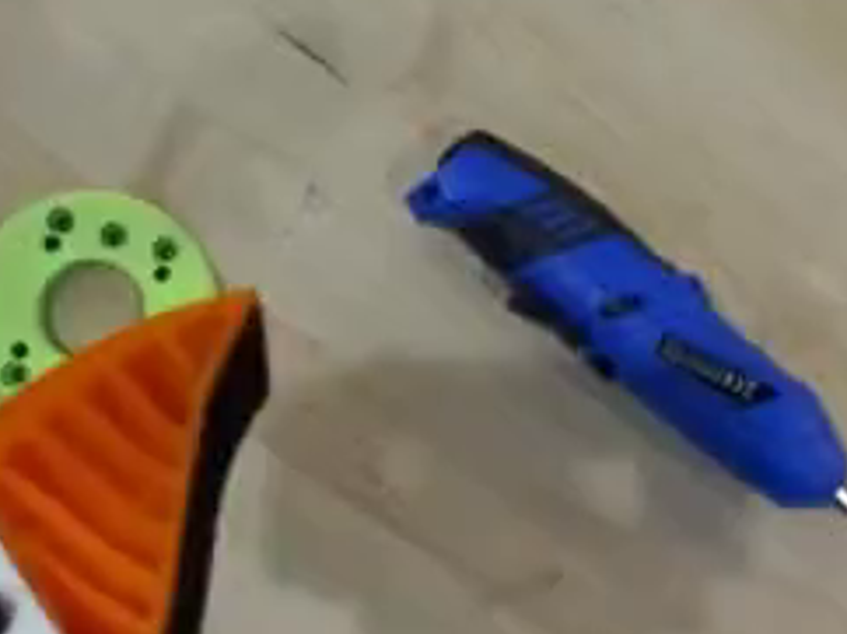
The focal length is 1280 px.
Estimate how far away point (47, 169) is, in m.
0.487
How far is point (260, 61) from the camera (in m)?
0.506
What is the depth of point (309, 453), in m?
0.501
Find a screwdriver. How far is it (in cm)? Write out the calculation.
Pixel: (628, 334)
Opposite edges: (614, 383), (695, 277)
Size in the image = √((695 - 614)² + (383 - 277)²) = 133 px
Real size ≈ 5.3 cm
Depth = focal length × real size / size in the image = 1280 × 5.3 / 133 = 51.0 cm
